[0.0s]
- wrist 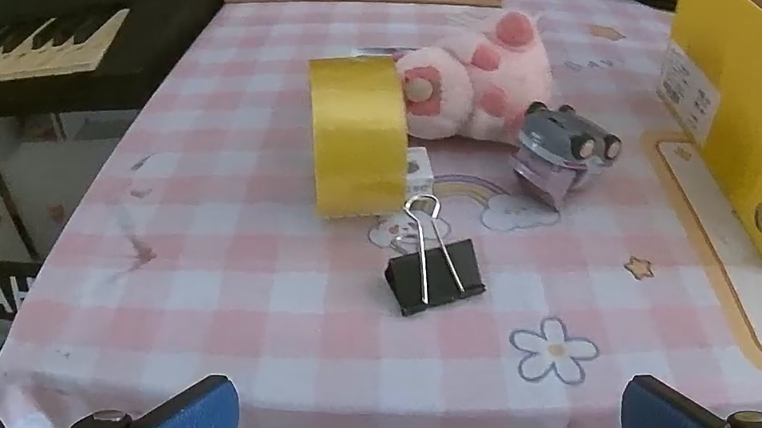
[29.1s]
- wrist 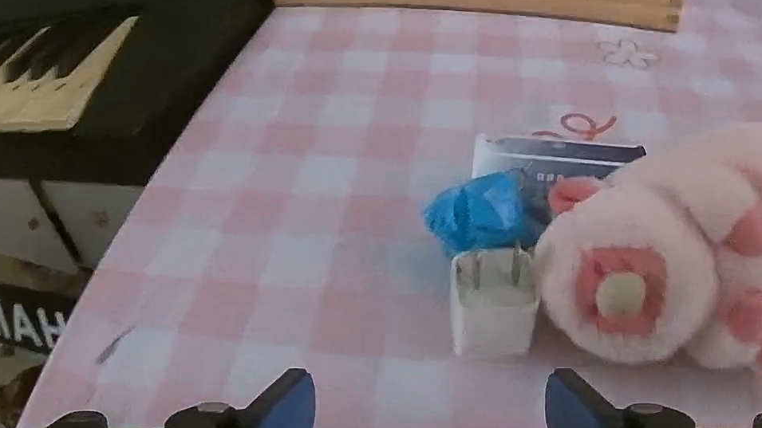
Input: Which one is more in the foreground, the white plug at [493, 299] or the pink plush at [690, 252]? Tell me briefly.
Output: The pink plush is closer to the camera.
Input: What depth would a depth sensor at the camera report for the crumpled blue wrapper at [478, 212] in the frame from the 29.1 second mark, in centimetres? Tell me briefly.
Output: About 19.9 centimeters from the camera.
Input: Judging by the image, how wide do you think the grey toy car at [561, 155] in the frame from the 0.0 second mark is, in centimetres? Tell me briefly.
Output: I'd say 4.9 centimeters.
